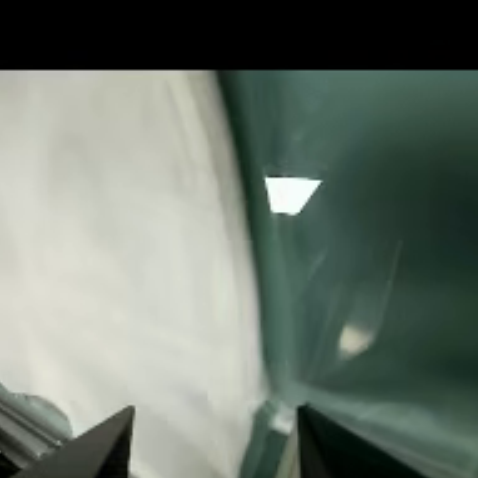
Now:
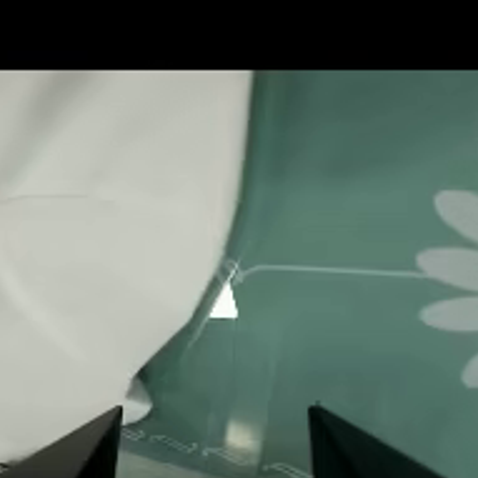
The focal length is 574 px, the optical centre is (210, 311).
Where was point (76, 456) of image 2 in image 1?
on the gripper
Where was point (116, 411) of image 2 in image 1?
on the gripper
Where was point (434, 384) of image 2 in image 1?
out of view
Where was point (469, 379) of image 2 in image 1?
out of view
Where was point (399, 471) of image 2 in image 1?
on the gripper
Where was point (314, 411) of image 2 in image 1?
on the gripper
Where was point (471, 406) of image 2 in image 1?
out of view
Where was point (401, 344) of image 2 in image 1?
out of view
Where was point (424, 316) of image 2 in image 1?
out of view
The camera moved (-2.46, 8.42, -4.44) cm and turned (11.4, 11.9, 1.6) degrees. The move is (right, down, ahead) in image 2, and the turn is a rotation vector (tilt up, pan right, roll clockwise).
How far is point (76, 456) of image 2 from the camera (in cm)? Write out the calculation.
Match in image 1: it moves with the camera, so can't triangulate
Depth ≈ 14.9 cm
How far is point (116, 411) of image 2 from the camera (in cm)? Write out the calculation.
Match in image 1: it moves with the camera, so can't triangulate
Depth ≈ 18.6 cm
